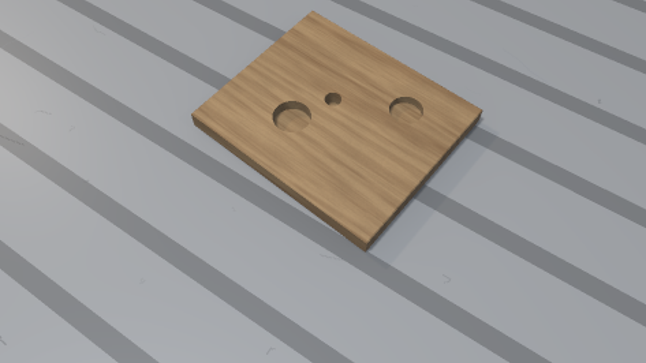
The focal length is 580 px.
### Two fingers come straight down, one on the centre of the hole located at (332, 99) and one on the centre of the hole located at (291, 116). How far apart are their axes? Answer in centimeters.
2 cm

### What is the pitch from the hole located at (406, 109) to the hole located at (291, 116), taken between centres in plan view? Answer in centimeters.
5 cm

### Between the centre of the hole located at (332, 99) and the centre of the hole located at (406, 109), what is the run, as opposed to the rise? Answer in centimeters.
3 cm

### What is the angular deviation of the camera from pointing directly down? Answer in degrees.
31 degrees

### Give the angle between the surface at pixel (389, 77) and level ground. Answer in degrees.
0 degrees

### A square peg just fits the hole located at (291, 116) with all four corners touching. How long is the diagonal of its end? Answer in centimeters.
2 cm

